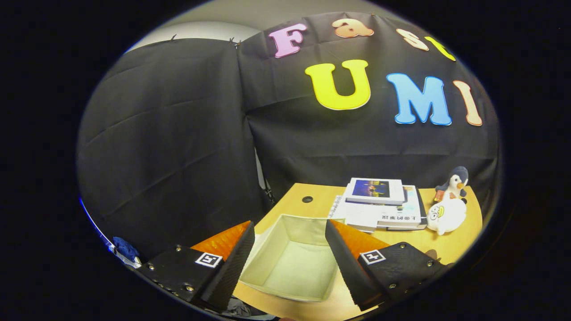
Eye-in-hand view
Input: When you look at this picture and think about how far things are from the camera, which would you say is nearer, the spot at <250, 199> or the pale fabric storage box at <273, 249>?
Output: The pale fabric storage box at <273, 249>
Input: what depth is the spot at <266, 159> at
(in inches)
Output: 41.5 in
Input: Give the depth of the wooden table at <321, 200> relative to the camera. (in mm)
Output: 698 mm
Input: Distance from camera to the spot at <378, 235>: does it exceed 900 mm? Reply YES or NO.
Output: NO
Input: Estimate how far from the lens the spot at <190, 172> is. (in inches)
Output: 24.6 in
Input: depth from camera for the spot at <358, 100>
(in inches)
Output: 24.2 in
